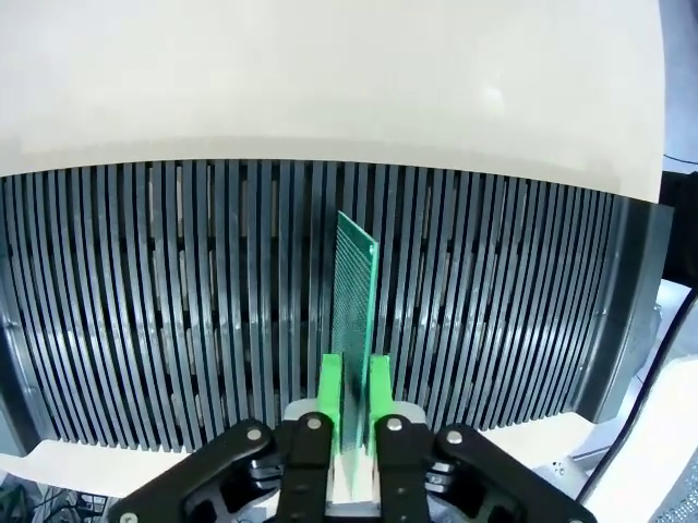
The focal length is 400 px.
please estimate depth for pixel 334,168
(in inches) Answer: 7 in
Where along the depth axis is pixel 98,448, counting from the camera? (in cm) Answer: 23 cm
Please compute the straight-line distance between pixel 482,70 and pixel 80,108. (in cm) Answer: 24 cm
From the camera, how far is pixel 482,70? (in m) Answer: 0.21 m
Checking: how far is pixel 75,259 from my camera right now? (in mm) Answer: 177 mm
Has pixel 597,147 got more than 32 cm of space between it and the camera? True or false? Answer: false
